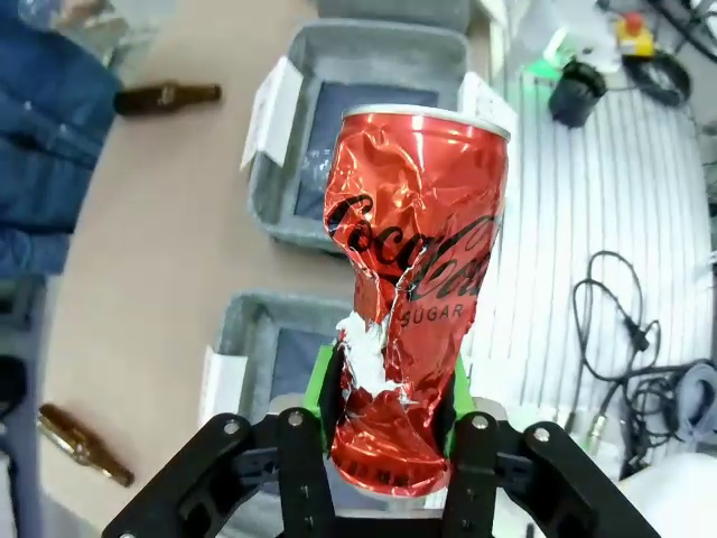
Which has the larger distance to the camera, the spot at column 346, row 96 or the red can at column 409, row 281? spot at column 346, row 96
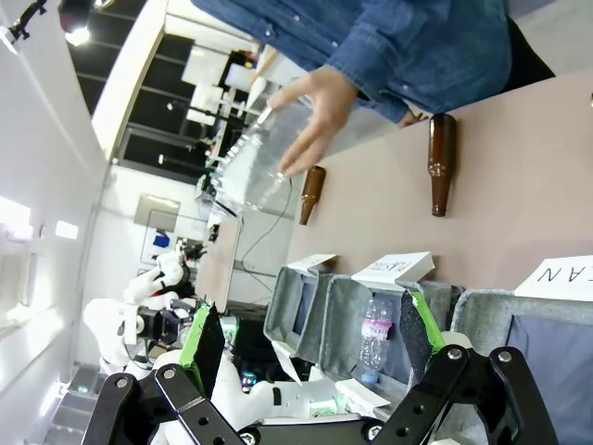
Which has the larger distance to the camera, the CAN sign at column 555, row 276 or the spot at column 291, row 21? spot at column 291, row 21
